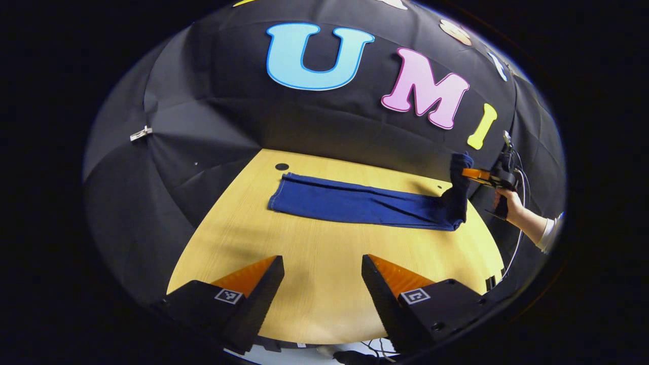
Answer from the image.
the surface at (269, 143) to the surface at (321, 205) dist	381 mm
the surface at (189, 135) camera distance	433 mm
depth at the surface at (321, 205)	450 mm
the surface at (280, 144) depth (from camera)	629 mm
